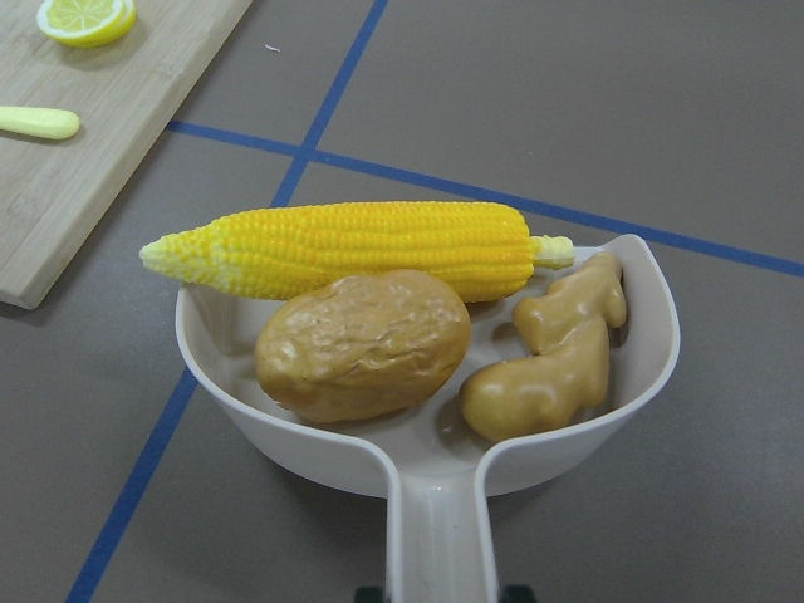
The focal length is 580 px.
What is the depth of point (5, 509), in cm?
26.6
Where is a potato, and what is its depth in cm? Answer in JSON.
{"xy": [364, 346], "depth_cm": 21.6}
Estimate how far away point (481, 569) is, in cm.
16.1
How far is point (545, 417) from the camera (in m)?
0.235
